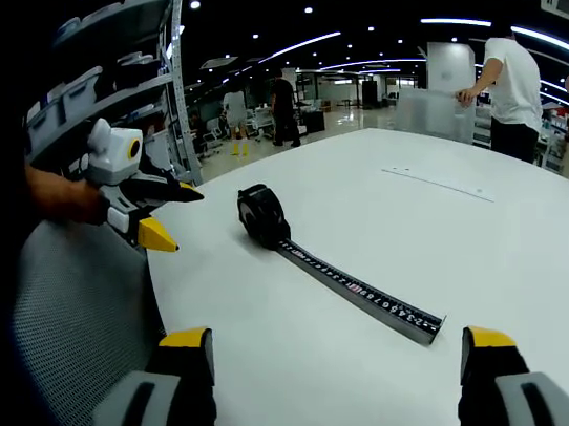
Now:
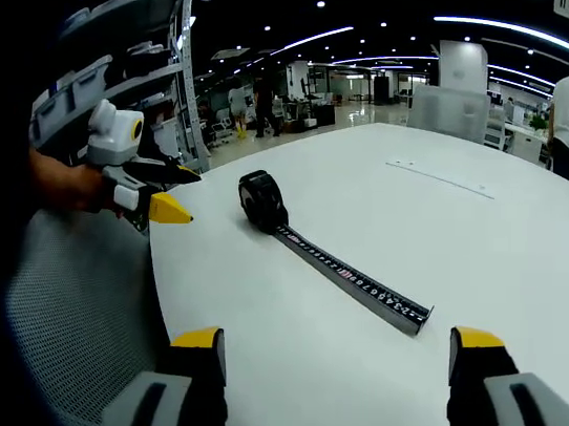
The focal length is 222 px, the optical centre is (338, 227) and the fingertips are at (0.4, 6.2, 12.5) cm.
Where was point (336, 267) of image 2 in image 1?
[345, 281]
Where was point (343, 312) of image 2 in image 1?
[350, 322]
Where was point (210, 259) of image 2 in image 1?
[211, 277]
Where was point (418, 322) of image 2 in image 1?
[432, 332]
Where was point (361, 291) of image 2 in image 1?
[372, 304]
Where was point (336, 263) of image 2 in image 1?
[345, 278]
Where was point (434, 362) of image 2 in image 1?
[444, 367]
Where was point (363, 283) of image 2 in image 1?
[374, 297]
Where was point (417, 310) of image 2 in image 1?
[430, 320]
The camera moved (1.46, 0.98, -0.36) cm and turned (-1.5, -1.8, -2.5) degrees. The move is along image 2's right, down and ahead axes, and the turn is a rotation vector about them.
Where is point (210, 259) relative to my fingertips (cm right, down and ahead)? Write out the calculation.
In image 1: (211, 277)
Lens distortion: too large to triangulate
Depth: about 28.6 cm
Right of the camera: about -18.9 cm
Down from the camera: about 4.8 cm
Offset = (right, down, depth) - fingertips = (-18.9, 4.8, 28.6) - (0.4, 6.2, 12.5) = (-19.3, -1.4, 16.1) cm
If I closed now, would that point be between the fingertips? no
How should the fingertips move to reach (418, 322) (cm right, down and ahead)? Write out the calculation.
In image 1: (432, 332)
Lens distortion: too large to triangulate
Depth: about 18.5 cm
Right of the camera: about 7.4 cm
Down from the camera: about 8.9 cm
Offset = (right, down, depth) - fingertips = (7.4, 8.9, 18.5) - (0.4, 6.2, 12.5) = (7.0, 2.7, 6.0) cm
If I closed now, would that point be between the fingertips? no
